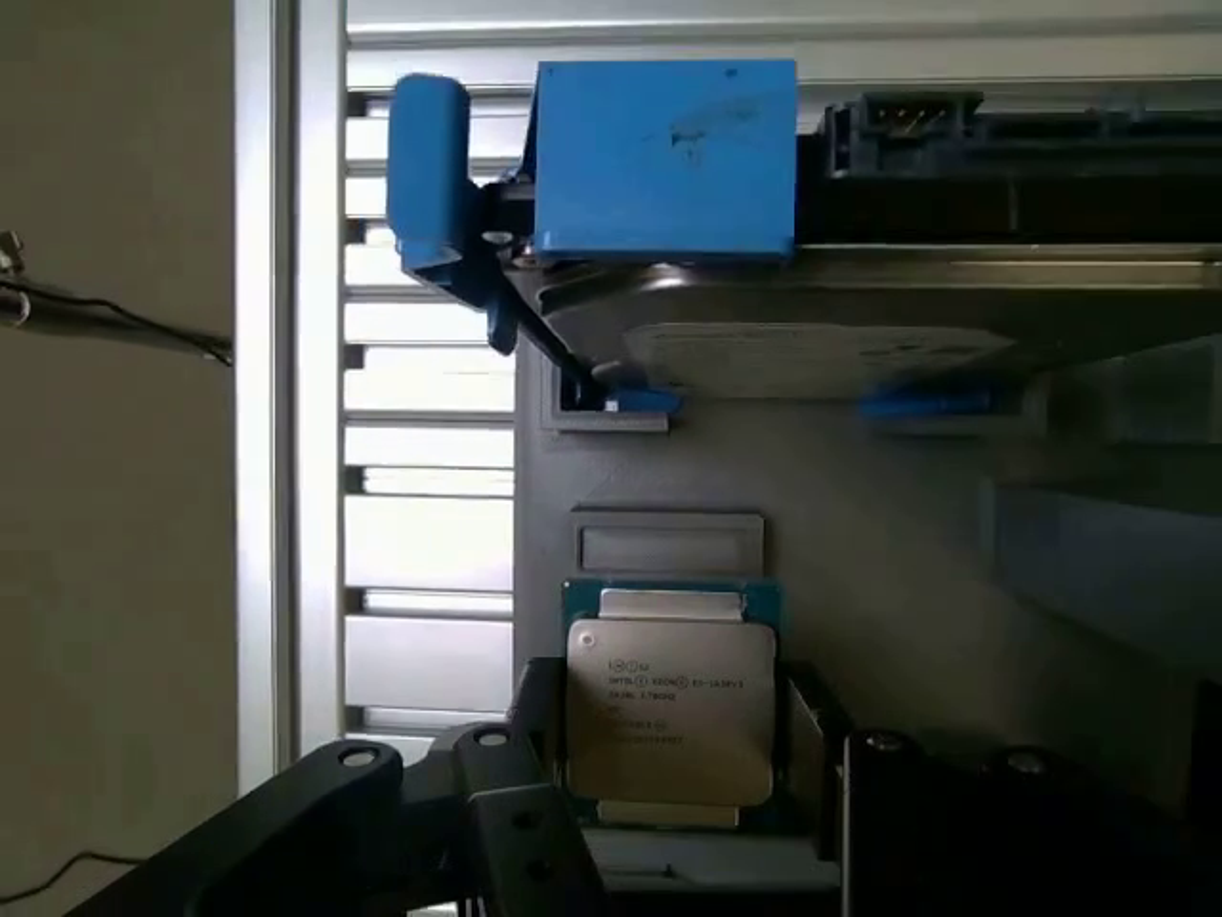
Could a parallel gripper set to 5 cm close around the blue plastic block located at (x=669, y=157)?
Yes

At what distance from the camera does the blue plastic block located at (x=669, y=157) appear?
Approximately 7.2 cm.

